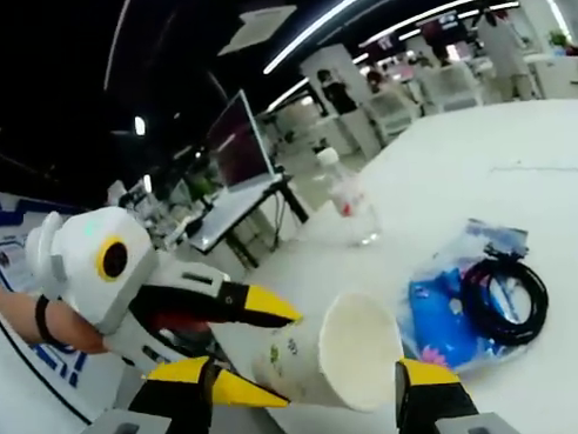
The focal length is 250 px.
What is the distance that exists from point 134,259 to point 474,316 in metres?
0.284

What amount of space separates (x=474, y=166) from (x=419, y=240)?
0.860 feet

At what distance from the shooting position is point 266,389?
0.126m

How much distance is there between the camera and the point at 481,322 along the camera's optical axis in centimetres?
16.4

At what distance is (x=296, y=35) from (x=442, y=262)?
4682mm

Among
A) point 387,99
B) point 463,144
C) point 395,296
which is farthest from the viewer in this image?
point 387,99

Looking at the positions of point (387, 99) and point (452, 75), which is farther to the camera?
point (387, 99)

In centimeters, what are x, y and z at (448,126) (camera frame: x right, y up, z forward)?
(56.2, 34.4, 72.7)

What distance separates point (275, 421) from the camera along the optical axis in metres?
0.226

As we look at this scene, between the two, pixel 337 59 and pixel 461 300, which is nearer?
pixel 461 300

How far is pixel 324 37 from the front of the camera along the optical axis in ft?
12.772

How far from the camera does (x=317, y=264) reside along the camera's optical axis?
0.478 m

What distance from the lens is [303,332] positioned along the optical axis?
0.376 ft

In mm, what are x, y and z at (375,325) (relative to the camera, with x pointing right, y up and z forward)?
(46, -57, 119)

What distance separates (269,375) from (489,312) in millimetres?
205

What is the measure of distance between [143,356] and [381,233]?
419 mm

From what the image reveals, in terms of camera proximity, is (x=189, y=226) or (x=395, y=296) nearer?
(x=395, y=296)

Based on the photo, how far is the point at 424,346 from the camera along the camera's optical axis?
7.33 inches

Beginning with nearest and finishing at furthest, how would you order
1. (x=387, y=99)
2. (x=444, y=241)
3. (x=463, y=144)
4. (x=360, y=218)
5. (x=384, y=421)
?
1. (x=384, y=421)
2. (x=444, y=241)
3. (x=360, y=218)
4. (x=463, y=144)
5. (x=387, y=99)

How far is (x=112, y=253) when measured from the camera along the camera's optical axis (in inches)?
4.61

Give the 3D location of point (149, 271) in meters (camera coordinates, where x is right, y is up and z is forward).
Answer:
(-0.103, -0.037, 0.161)

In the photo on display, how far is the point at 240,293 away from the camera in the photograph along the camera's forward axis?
173 mm

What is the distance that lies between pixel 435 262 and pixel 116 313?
13.59 inches
